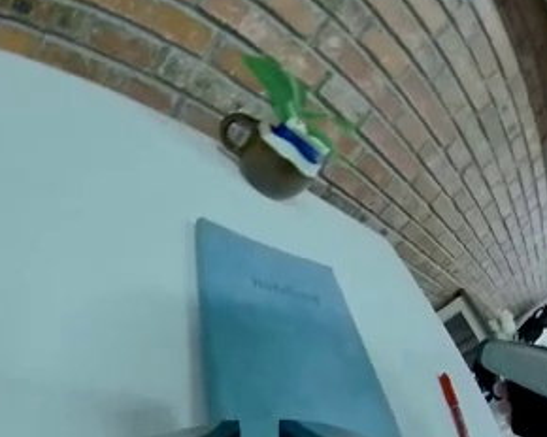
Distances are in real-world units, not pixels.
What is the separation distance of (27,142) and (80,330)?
15.8 cm

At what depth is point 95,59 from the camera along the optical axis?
1.264ft

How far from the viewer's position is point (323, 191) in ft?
2.18

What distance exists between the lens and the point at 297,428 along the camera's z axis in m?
0.09

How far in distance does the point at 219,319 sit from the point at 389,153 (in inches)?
23.87

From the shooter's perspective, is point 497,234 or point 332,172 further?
point 497,234

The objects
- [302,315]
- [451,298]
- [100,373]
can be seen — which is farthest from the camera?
[451,298]

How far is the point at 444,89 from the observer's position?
1.860 ft

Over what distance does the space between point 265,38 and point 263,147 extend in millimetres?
231

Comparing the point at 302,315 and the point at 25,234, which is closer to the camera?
the point at 25,234

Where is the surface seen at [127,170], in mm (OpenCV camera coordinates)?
(-120, -43, 225)

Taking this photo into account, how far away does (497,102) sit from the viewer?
24.13 inches

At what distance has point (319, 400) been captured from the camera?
153 mm

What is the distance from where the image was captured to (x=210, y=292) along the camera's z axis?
169 millimetres

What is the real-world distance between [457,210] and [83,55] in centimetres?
100.0

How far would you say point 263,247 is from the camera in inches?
9.74

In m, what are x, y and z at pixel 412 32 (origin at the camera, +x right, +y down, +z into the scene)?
(0.252, -0.354, 0.480)

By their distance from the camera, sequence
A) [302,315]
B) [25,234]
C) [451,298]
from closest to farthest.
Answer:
[25,234] < [302,315] < [451,298]

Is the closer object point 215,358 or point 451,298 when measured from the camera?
point 215,358

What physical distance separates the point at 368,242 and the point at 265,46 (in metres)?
0.39

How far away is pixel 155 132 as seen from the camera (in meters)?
0.31

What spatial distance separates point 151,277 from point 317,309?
0.451 feet

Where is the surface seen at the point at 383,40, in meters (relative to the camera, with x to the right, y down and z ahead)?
(0.196, -0.328, 0.482)
